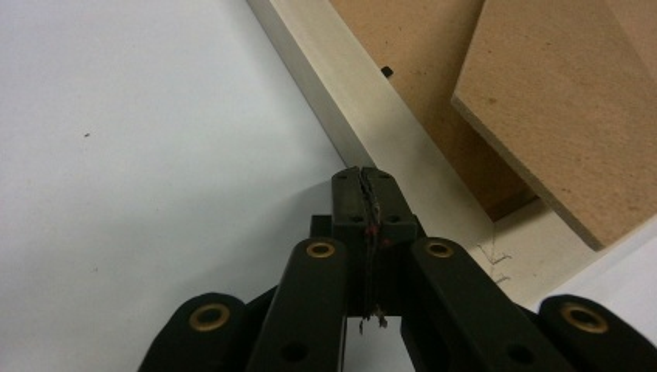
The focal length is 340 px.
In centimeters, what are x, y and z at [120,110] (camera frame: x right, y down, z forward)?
(-7.7, -2.8, 12.4)

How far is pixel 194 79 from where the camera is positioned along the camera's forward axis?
0.134 metres

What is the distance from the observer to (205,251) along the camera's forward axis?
4.18 inches

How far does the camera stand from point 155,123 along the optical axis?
123 mm

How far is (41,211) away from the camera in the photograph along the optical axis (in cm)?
10.4

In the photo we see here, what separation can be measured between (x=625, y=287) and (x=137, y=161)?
182mm

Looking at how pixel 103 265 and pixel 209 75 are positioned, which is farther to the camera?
pixel 209 75

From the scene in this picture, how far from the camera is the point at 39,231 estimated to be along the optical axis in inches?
3.97

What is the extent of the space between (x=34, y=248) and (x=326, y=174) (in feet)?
0.300

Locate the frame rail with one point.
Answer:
(341, 99)

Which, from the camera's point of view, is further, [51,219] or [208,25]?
[208,25]

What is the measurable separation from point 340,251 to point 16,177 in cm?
11.0

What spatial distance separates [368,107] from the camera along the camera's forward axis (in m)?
0.127

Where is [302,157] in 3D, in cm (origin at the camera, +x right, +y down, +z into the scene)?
(-1.0, -1.1, 12.8)

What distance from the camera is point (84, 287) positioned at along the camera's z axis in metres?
0.096

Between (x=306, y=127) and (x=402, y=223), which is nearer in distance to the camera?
(x=402, y=223)

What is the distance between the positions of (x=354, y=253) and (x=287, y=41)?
10.2cm

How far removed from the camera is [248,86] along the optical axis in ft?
0.449
